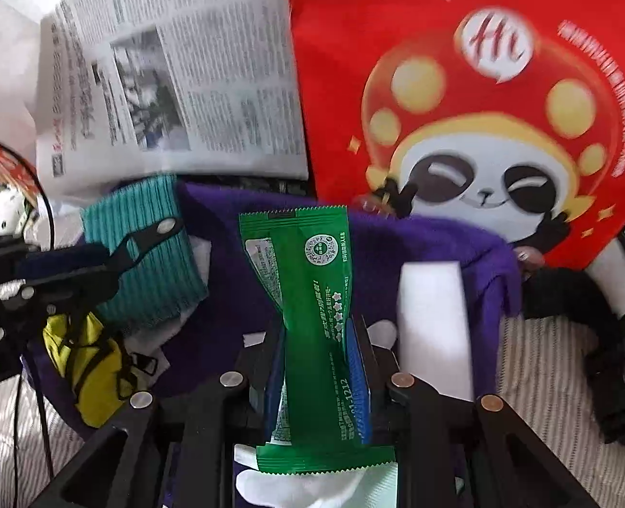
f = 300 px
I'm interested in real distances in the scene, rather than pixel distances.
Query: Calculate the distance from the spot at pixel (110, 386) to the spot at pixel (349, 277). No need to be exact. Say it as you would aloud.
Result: fifteen centimetres
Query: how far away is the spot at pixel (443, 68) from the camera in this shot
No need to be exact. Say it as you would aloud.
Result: eleven centimetres
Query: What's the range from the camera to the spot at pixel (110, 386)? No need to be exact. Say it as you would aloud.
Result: thirteen centimetres
